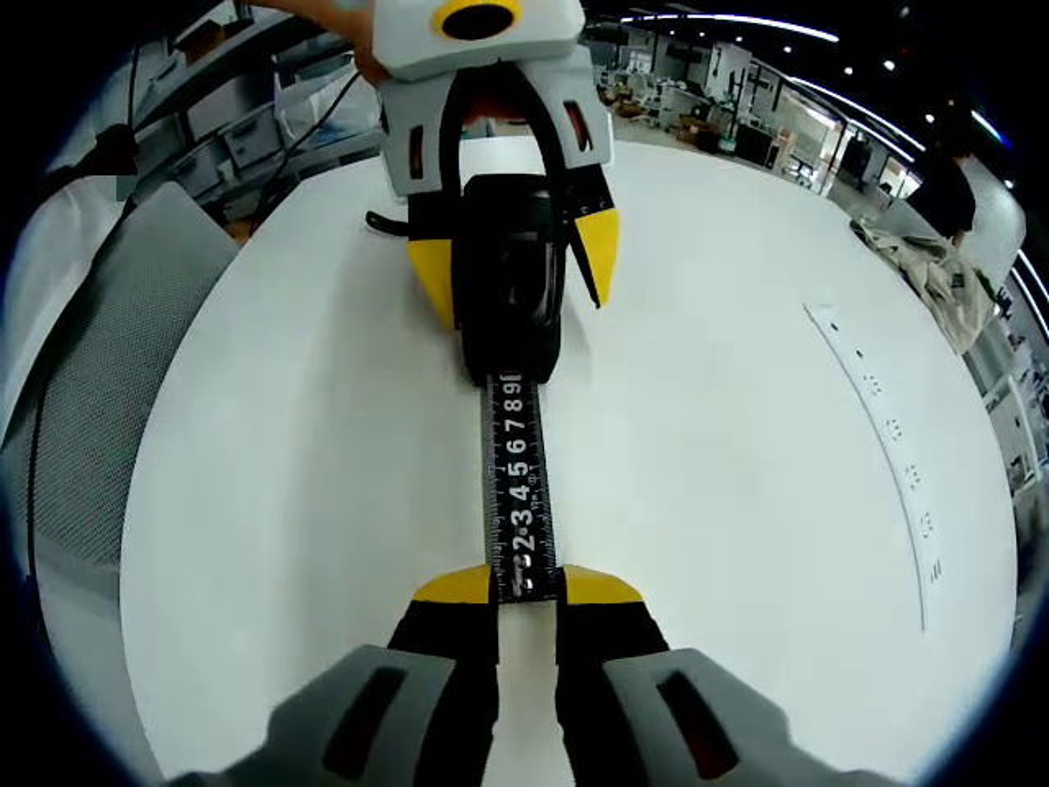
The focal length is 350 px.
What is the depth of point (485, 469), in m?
0.147
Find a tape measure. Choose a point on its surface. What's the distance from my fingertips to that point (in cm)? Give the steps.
Where the fingertips would meet: at (541, 563), depth ≈ 12.5 cm
Tape measure: at (518, 523), depth ≈ 12.4 cm
Forward = object depth - fingertip depth = 12.4 - 12.5 = -0.1 cm
Right of the fingertips ≈ -0.9 cm
Down from the fingertips ≈ -1.8 cm
Total distance = √(forward² + right² + down²) = √((-0.1)² + (-0.9)² + (-1.8)²) = 2.0 cm
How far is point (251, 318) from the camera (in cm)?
20.5
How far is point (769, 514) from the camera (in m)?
0.135
